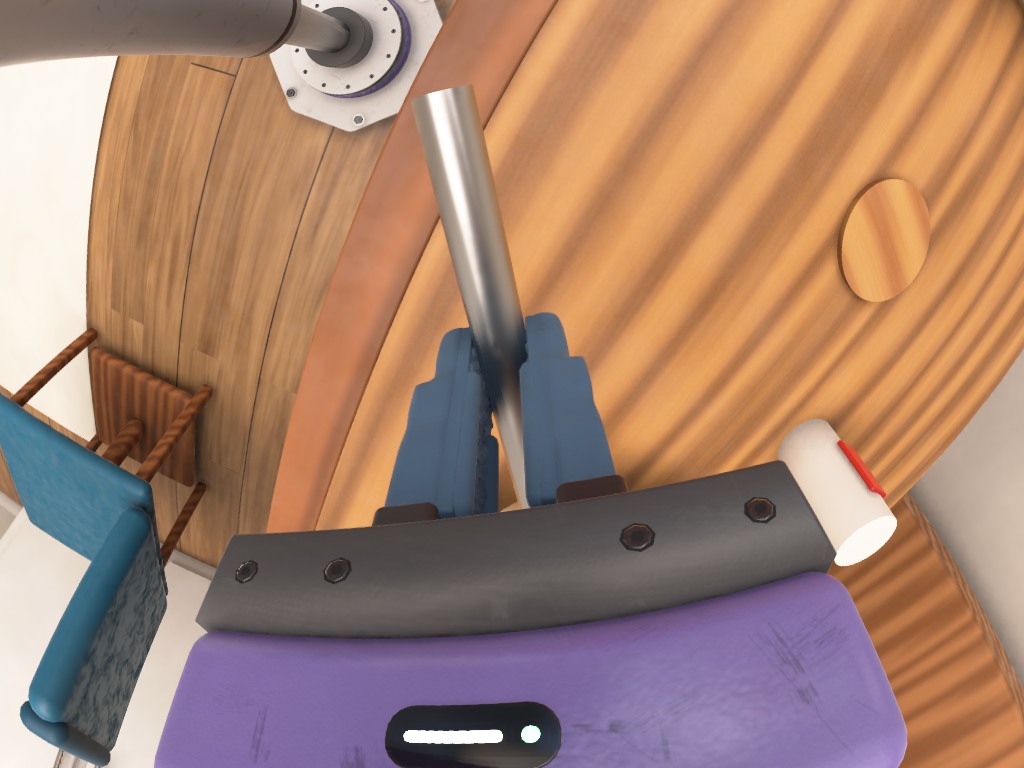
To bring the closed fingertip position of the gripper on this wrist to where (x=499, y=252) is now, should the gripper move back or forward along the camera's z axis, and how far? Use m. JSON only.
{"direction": "back", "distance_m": 0.033}

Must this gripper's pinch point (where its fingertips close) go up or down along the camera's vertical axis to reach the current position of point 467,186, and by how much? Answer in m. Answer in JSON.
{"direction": "up", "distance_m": 0.039}

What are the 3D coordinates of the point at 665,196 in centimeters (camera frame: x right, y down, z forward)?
(9.4, -11.5, 26.6)

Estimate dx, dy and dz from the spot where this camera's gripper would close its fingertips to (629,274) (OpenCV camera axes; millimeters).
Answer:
(77, -62, 142)

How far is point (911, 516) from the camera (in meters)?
0.576

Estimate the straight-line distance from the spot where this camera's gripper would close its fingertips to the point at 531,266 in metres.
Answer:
0.154

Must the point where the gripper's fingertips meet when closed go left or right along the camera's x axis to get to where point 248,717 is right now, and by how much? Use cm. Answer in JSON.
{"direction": "left", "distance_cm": 3.2}

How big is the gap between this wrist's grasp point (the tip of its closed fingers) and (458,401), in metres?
0.044

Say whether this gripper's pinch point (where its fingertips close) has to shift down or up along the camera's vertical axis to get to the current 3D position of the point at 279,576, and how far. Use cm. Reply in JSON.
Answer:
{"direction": "down", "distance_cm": 3.8}

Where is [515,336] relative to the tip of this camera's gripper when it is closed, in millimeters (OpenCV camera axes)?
(2, -5, -20)

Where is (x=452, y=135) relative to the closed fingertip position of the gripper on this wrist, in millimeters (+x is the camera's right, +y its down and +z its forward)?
(-13, -50, -53)

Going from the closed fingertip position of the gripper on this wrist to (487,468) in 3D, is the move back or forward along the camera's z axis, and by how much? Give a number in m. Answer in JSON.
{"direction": "back", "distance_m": 0.030}

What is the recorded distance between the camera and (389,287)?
0.295 m

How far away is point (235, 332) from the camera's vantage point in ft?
3.719

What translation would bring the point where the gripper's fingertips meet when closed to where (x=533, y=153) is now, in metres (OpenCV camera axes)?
(0.014, -0.125, 0.099)

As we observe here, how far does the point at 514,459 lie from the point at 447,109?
11.0 centimetres

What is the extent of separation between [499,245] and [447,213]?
0.052 feet

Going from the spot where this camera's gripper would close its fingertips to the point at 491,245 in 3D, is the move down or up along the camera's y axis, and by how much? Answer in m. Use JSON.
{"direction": "up", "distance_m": 0.027}

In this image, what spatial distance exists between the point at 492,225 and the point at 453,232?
0.033ft

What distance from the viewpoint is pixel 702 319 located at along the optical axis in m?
0.313
